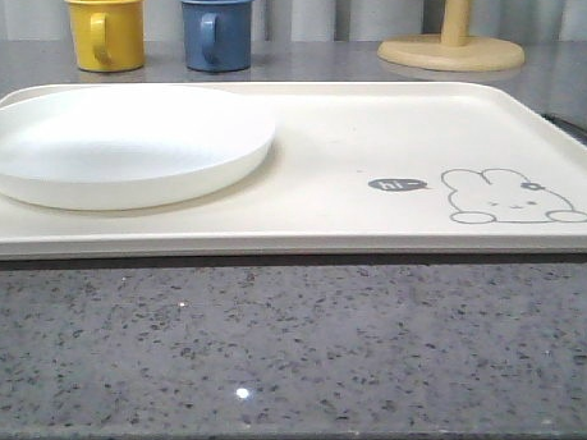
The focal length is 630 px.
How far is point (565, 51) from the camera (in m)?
0.78
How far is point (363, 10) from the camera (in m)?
0.78
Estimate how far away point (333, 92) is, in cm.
50.6
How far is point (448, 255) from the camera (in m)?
0.28
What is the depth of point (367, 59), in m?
0.79
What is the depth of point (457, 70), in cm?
61.7
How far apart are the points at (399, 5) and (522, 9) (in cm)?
18.1
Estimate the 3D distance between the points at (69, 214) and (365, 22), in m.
0.57
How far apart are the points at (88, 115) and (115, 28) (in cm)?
17.8
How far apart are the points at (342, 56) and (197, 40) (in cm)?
29.3
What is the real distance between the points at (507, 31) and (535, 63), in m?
0.07
